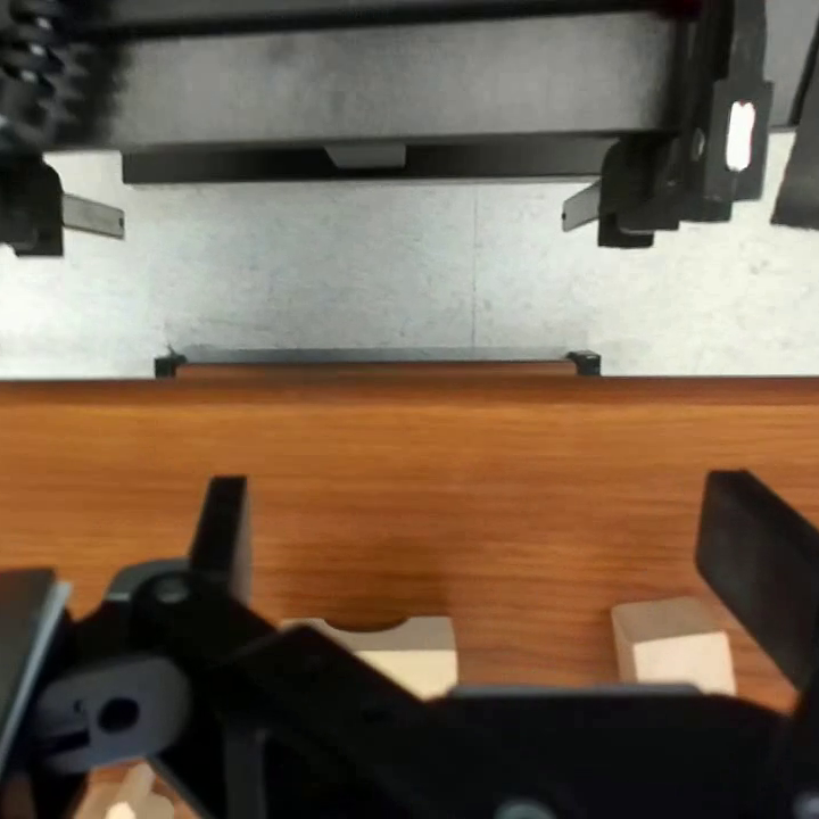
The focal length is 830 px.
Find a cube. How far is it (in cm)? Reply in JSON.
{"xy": [677, 654], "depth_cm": 26.7}
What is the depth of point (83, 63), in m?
0.29
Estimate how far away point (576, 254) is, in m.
1.05
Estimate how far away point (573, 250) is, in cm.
105.2
